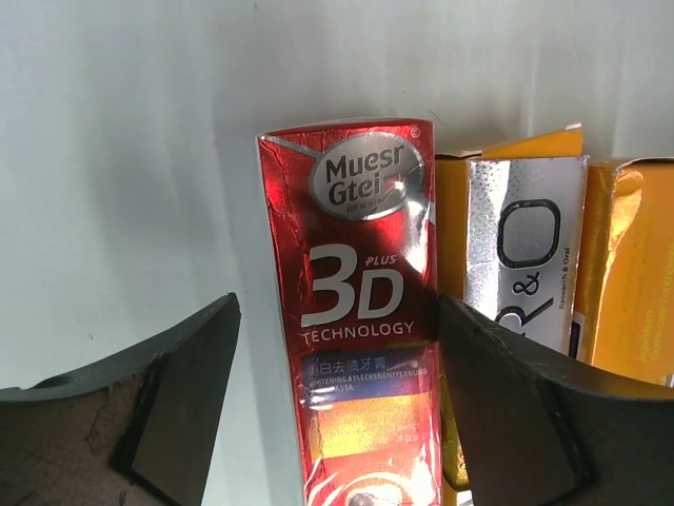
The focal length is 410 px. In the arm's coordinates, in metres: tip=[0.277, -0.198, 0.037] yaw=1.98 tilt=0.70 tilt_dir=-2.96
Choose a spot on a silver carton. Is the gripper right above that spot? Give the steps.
Silver carton: at (521, 264)
Spot straight below the gripper: (335, 304)
Error right in the image ~ 0.064 m
Error up in the image ~ 0.015 m
Image right, in the arm's axes = (cos(yaw), sin(yaw)) = (cos(1.98), sin(1.98)) = (-0.398, 0.917)
Image up, in the arm's axes = (-sin(yaw), cos(yaw)) = (-0.917, -0.398)
Move = error right * image right + error up * image up = 0.064 * (-0.398, 0.917) + 0.015 * (-0.917, -0.398) = (-0.039, 0.053) m
Target = tip + move = (0.277, -0.198) + (-0.039, 0.053) = (0.238, -0.145) m
Length of the move = sqrt((-0.039)**2 + 0.053**2) = 0.066 m
Lined up (within 0.02 m)? 0.066 >= 0.02, so no
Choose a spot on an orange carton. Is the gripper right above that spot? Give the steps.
Orange carton: at (631, 274)
Spot straight below the gripper: (335, 304)
Error right in the image ~ 0.105 m
Error up in the image ~ 0.010 m
Image right, in the arm's axes = (cos(yaw), sin(yaw)) = (cos(1.98), sin(1.98)) = (-0.398, 0.917)
Image up, in the arm's axes = (-sin(yaw), cos(yaw)) = (-0.917, -0.398)
Move = error right * image right + error up * image up = 0.105 * (-0.398, 0.917) + 0.010 * (-0.917, -0.398) = (-0.051, 0.092) m
Target = tip + move = (0.277, -0.198) + (-0.051, 0.092) = (0.226, -0.106) m
Length of the move = sqrt((-0.051)**2 + 0.092**2) = 0.105 m
Lined up (within 0.02 m)? 0.105 >= 0.02, so no
